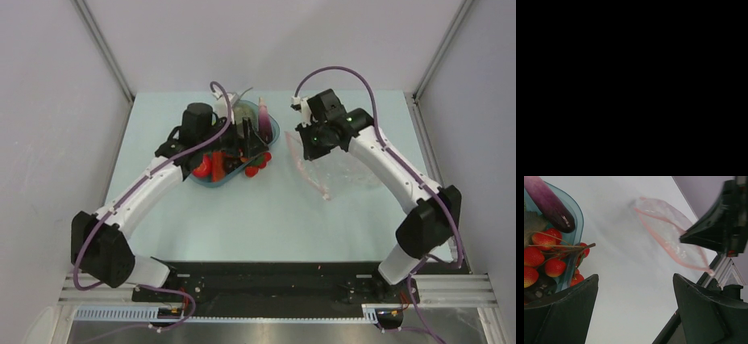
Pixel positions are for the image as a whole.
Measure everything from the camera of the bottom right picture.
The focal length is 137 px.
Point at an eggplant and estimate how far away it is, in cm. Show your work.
Location: (550, 204)
Edges: (540, 210), (556, 196)
Size in the image = √((556 − 540)² + (210 − 196)²) = 21 px
Actual size ≈ 4.4 cm
Distance = focal length × actual size ÷ size in the image = 137 × 4.4 ÷ 21 = 28.7 cm
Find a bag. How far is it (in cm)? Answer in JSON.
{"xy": [671, 235], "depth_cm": 51.0}
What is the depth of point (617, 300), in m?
0.384
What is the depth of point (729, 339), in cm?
6.4
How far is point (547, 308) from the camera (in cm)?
6.4
